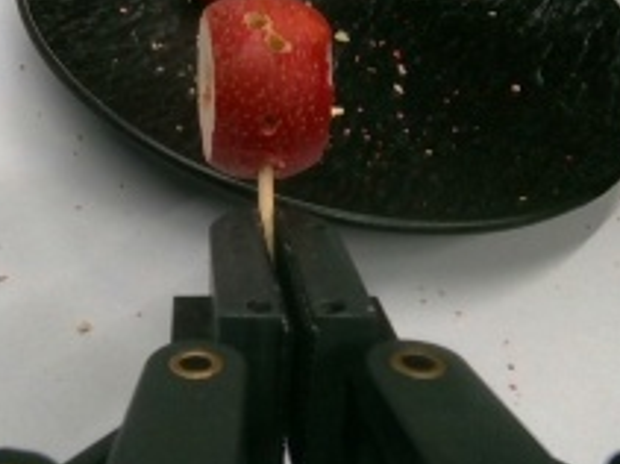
The distance between the camera and the spot at (24, 130) comes out to 6.7 in.
The difference in camera distance, the spot at (512, 236) minus the spot at (283, 350), is 4.5 in.
In the real scene, the spot at (348, 33) and the spot at (239, 233) are separated by 5.7 in, point to point.
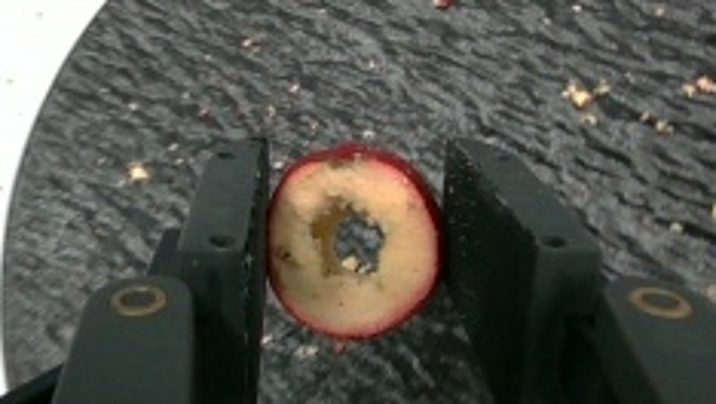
The distance between the camera and the plate located at (631, 1) comes out to 6.1 in.
The difference in camera distance, the spot at (644, 206) minus the spot at (240, 261), is 3.1 in.
In the real scene, the spot at (582, 377) and the plate located at (631, 1) are separated by 4.3 in, point to point.
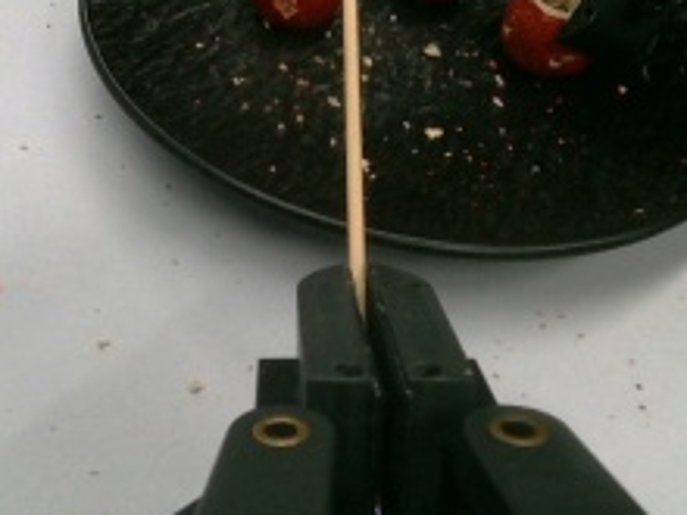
The distance between the camera and the round black plate located at (204, 145) comes out to 6.4 in.
In the real scene, the round black plate located at (204, 145) and the spot at (426, 110) are separated by 2.8 in, point to point.
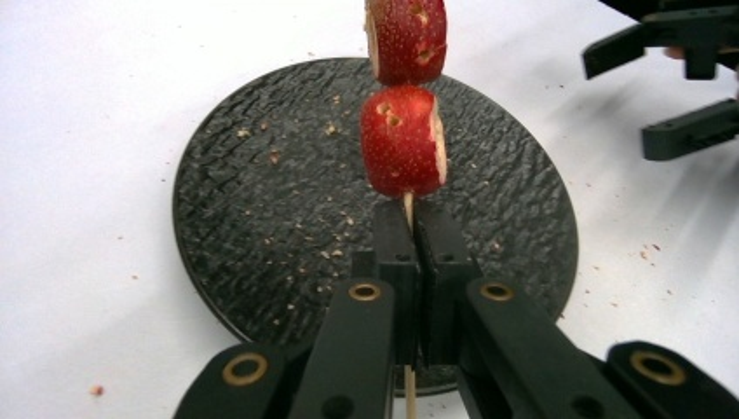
The distance between the camera and the spot at (619, 266) comes out to 8.7 in.
In the real scene, the spot at (556, 135) and the thin wooden skewer located at (406, 208) are separated by 9.1 in, point to point.
